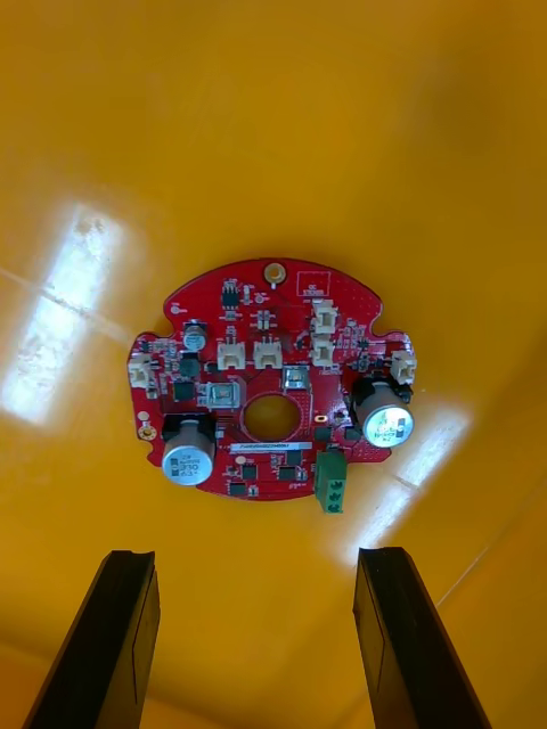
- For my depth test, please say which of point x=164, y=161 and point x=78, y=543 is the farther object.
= point x=78, y=543
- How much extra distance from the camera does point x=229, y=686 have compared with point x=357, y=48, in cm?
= 7.3
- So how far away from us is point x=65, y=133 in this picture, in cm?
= 13.2
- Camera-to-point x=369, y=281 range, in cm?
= 14.8
